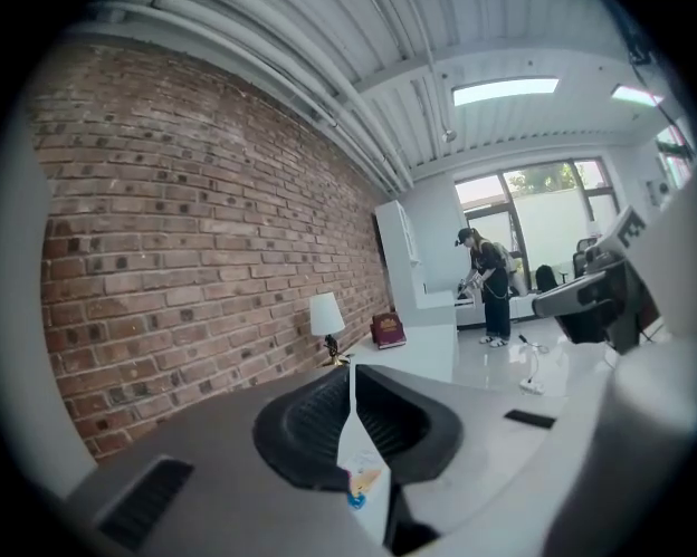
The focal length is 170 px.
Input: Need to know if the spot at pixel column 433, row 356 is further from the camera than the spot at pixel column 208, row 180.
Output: yes
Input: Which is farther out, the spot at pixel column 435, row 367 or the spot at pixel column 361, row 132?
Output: the spot at pixel column 361, row 132
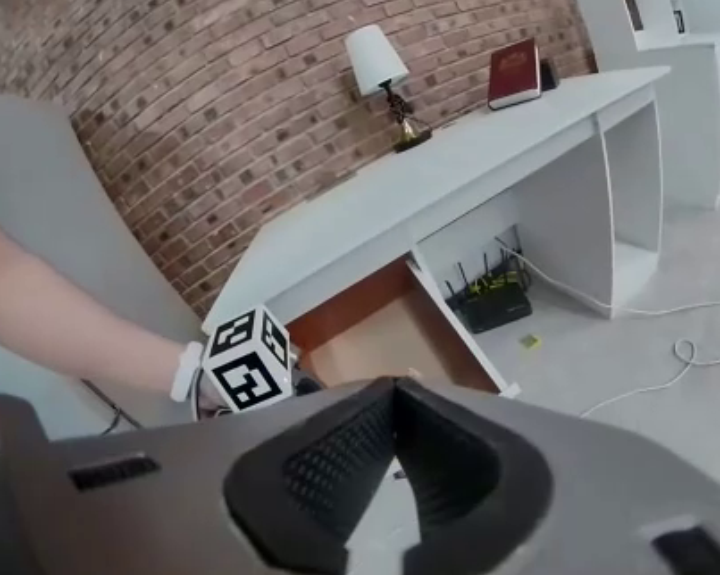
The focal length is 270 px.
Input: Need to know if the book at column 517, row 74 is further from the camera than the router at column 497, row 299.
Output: no
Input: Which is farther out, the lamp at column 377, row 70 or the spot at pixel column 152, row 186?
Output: the spot at pixel column 152, row 186
